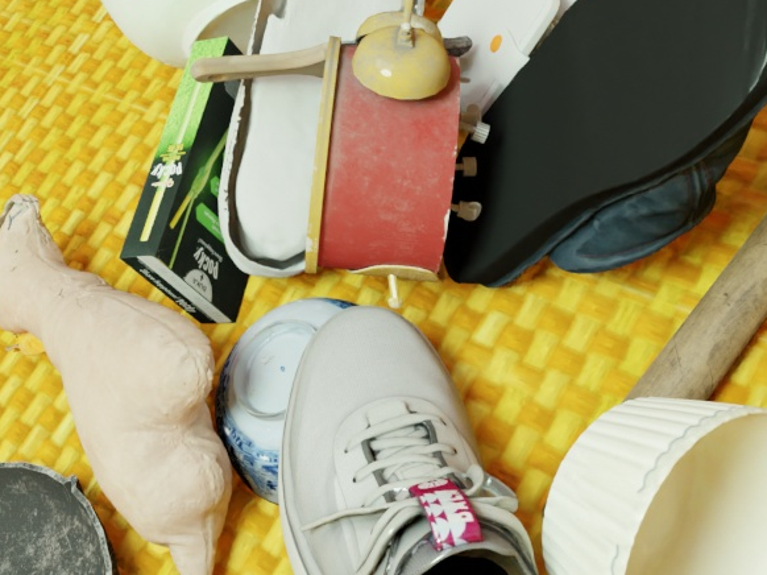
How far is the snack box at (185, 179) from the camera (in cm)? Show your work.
Endpoints: (196, 42), (207, 322)
Physical span ~ 16.4 cm
Span in the image = sqrt((207 - 196)**2 + (322 - 42)**2) = 280 px
Focal length ~ 1210 px
Depth = focal length * physical span / span in the image = 1210 * 16.4 / 280 = 70.9 cm
